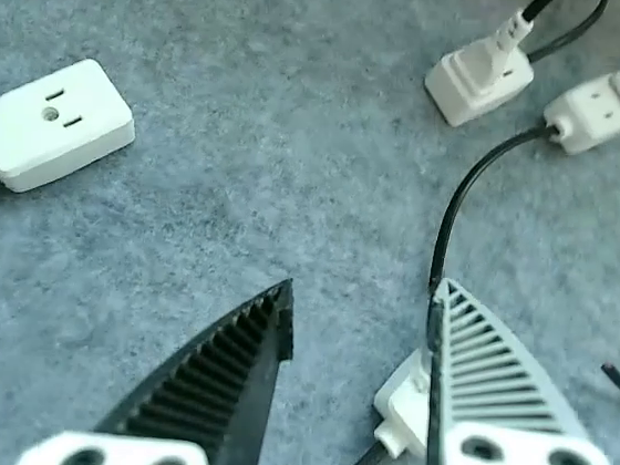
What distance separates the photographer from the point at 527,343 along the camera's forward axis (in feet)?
0.72

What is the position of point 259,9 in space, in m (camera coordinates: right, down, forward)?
(-0.024, -0.108, 0.242)

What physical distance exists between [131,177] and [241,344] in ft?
0.38

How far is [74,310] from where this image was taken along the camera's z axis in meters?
0.18

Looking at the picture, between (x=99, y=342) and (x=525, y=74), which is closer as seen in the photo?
(x=99, y=342)

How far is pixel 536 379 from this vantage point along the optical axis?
99 millimetres

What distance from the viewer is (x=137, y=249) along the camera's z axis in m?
0.19

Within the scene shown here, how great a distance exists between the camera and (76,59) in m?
0.21

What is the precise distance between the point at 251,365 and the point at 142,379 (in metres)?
0.09

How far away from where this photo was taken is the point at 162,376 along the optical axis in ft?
0.31

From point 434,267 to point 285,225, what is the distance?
0.07 meters

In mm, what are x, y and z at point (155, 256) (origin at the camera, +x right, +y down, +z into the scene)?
(-59, 9, 192)

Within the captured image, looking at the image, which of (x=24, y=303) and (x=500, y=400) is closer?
(x=500, y=400)

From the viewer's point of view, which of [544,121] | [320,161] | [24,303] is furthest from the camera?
[544,121]

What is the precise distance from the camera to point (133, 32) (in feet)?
0.72

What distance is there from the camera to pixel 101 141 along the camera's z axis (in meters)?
0.19

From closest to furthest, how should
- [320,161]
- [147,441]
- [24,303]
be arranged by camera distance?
[147,441] < [24,303] < [320,161]

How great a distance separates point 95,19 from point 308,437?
194mm

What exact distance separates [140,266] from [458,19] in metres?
0.21

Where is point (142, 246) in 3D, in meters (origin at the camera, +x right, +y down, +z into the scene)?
(-0.064, 0.005, 0.192)

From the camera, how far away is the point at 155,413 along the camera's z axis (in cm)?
8.6

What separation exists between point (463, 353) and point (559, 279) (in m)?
0.15

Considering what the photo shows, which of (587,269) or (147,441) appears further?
(587,269)
